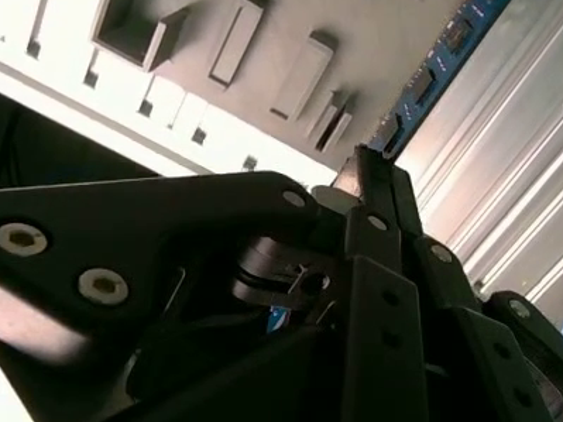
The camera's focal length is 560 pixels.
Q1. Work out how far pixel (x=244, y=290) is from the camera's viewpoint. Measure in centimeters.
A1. Approx. 11.2 cm.

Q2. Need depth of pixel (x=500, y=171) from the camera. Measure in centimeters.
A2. Approx. 37.4 cm.

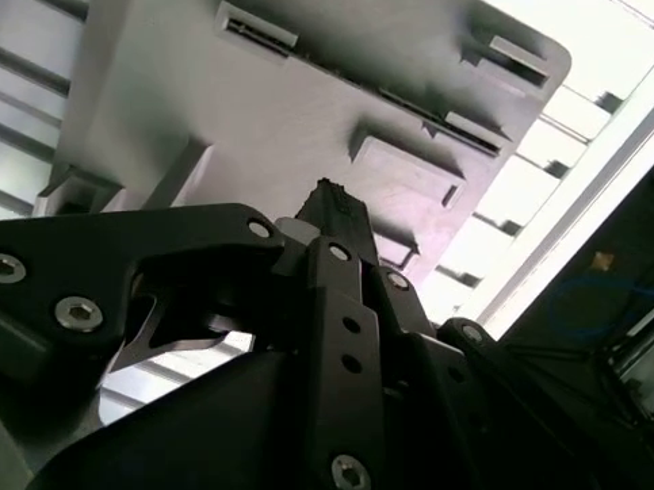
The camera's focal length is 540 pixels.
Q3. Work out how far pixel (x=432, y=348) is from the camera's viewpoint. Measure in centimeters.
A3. Approx. 10.3 cm.

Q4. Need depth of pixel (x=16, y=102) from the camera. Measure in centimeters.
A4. Approx. 27.1 cm.

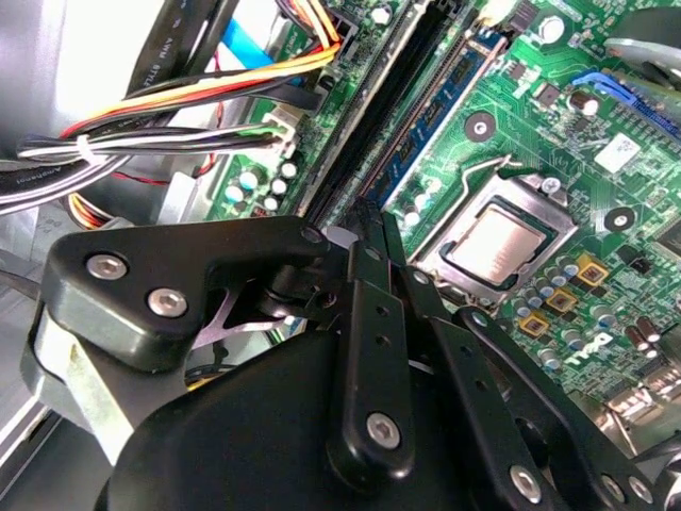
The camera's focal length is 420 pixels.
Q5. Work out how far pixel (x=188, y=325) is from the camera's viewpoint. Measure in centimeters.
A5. Approx. 7.3 cm.

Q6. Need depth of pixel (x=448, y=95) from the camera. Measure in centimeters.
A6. Approx. 15.7 cm.

